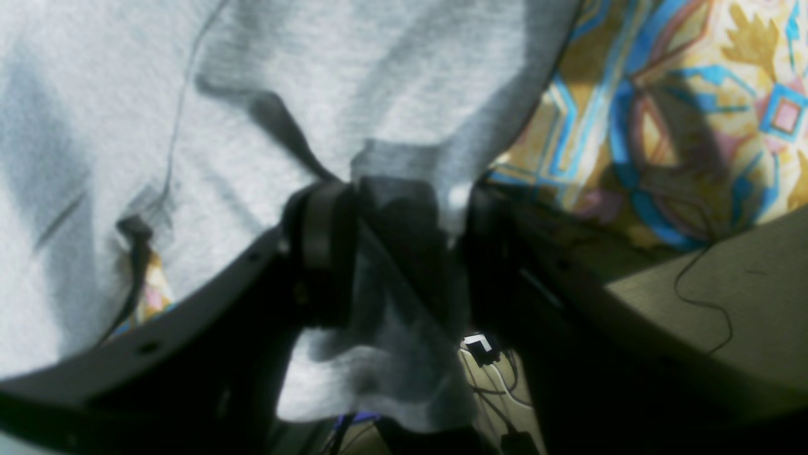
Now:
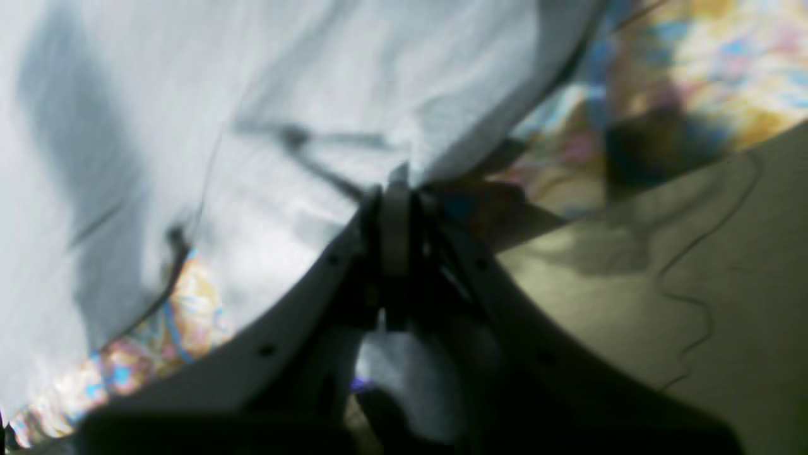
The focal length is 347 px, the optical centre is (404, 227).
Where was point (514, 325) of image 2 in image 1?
on the gripper
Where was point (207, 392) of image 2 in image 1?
on the gripper
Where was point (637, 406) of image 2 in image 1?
on the gripper
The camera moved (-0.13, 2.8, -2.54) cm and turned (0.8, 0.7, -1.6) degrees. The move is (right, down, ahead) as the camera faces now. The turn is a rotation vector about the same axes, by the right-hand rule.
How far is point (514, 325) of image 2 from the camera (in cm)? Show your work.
Match in image 1: it moves with the camera, so can't triangulate
Depth by eye ≈ 6.5 cm
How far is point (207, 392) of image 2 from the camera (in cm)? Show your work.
Match in image 1: it moves with the camera, so can't triangulate
Depth by eye ≈ 4.9 cm
